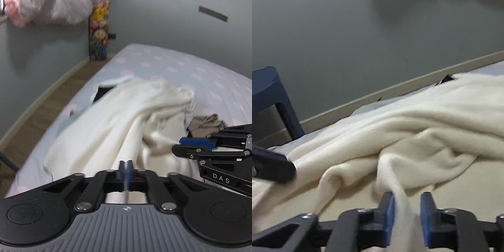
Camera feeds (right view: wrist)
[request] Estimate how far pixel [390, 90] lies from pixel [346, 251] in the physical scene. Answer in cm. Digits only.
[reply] 141.2
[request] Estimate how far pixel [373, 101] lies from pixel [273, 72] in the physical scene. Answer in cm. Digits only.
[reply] 66.6
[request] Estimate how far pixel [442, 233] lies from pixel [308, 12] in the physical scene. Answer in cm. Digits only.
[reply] 115.5
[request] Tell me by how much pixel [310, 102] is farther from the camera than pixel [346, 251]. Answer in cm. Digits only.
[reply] 122.1
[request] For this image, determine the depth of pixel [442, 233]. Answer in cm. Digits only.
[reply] 8.5
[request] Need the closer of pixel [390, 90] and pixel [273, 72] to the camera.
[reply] pixel [273, 72]
